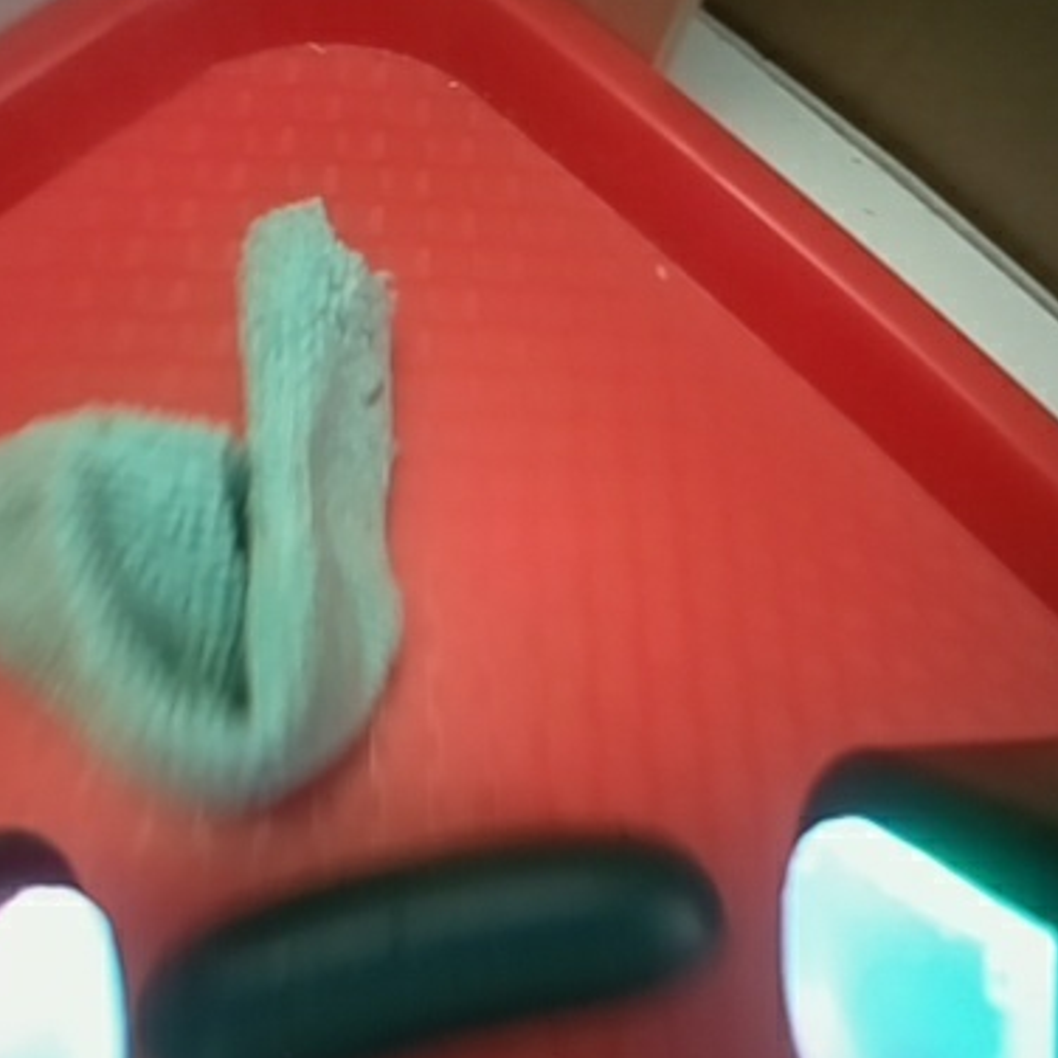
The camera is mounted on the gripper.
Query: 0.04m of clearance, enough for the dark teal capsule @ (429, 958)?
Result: yes
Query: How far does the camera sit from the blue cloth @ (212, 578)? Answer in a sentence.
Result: The range from the camera to the blue cloth @ (212, 578) is 0.102m.
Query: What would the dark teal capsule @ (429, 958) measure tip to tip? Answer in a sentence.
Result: The length of the dark teal capsule @ (429, 958) is about 0.071m.
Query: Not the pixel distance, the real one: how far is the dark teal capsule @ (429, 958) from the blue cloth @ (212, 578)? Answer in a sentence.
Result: The real-world distance between the dark teal capsule @ (429, 958) and the blue cloth @ (212, 578) is approximately 0.052m.
